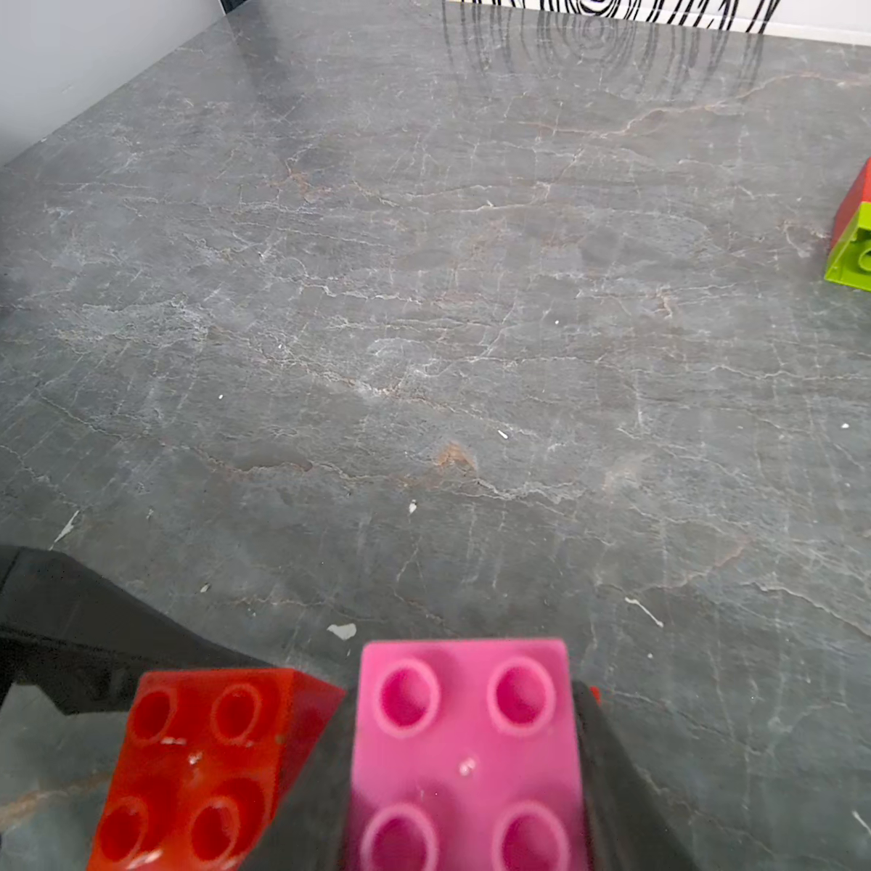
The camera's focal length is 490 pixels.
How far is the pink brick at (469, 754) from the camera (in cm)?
6.7
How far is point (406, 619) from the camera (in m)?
0.191
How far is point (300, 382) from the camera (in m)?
0.258
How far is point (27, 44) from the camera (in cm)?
44.8
